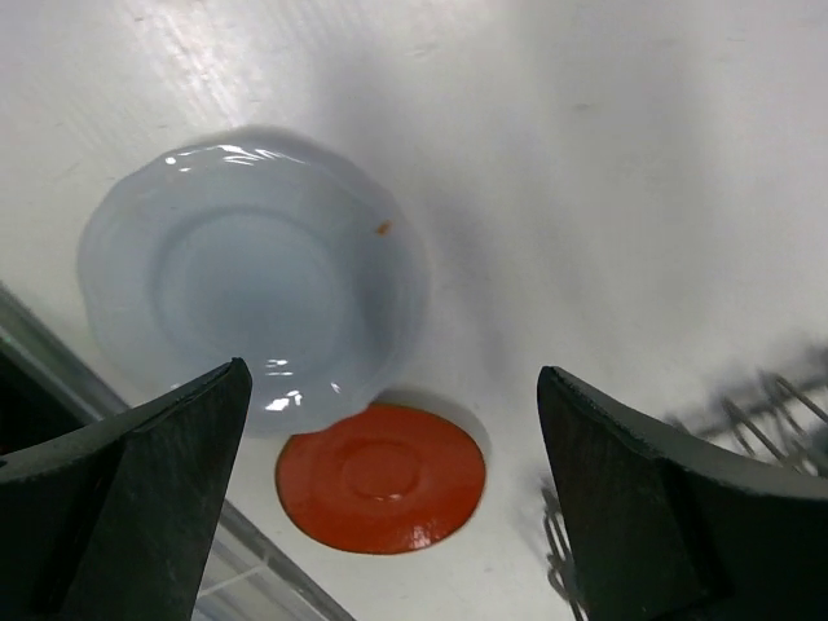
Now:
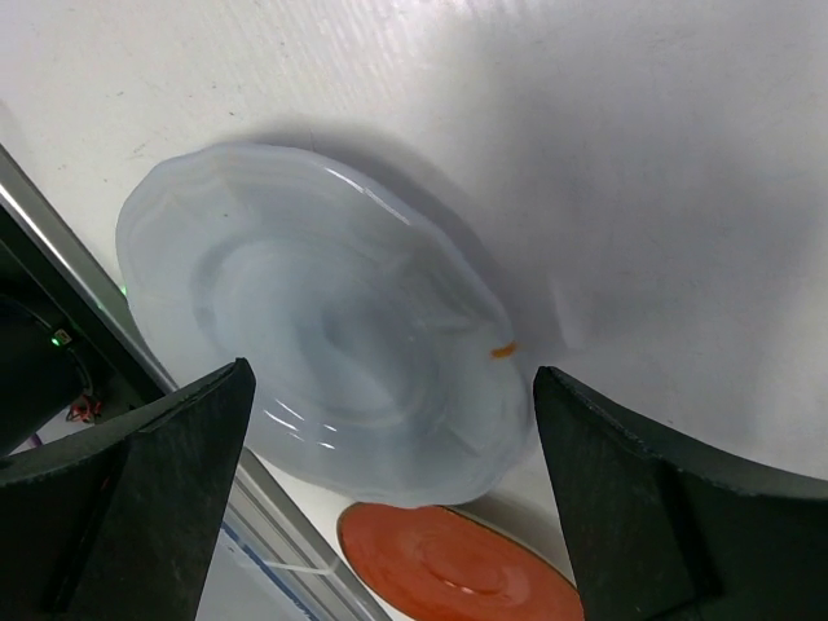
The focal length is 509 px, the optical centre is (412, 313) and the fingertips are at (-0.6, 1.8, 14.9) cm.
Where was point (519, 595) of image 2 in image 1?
[433, 477]
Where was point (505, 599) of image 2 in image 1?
[422, 488]
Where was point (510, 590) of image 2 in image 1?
[425, 476]
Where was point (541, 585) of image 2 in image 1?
[449, 453]
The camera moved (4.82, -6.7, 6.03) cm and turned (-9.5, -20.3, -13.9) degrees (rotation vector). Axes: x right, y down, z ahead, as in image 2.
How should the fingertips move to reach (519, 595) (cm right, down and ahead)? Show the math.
Same point in image 1: (433, 477)
Lens distortion: small
Without the rotation = (433, 477) rotated by (9.5, 20.3, 13.9) degrees = (586, 418)
Disparity in y = 418 - 595 = -177 px
Pixels from centre = 418 - 313 = 105 px
Depth = (focal length * move down - pixels from centre * move ahead) / disparity = (509 * (-6.7) - 105 * 6.03) / (-177) = (-3410.3 - 633.15) / (-177) = -4043.45 / (-177) = 22.8 cm
Right of the camera ≈ 4.9 cm
Down from the camera ≈ 12.8 cm
Offset = (right, down, depth) - fingertips = (4.9, 12.8, 22.8) - (-0.6, 1.8, 14.9) = (5.5, 11.0, 7.9) cm
Is that point where the fingertips would close? no
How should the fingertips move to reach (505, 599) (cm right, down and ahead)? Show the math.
Same point in image 1: (422, 488)
Lens distortion: small
Without the rotation = (422, 488) rotated by (9.5, 20.3, 13.9) degrees = (571, 425)
Disparity in y = 425 - 599 = -174 px
Pixels from centre = 425 - 313 = 112 px
Depth = (focal length * move down - pixels from centre * move ahead) / disparity = (509 * (-6.7) - 112 * 6.03) / (-174) = (-3410.3 - 675.36) / (-174) = -4085.66 / (-174) = 23.5 cm
Right of the camera ≈ 4.3 cm
Down from the camera ≈ 13.4 cm
Offset = (right, down, depth) - fingertips = (4.3, 13.4, 23.5) - (-0.6, 1.8, 14.9) = (4.9, 11.6, 8.6) cm
Is that point where the fingertips would close? no
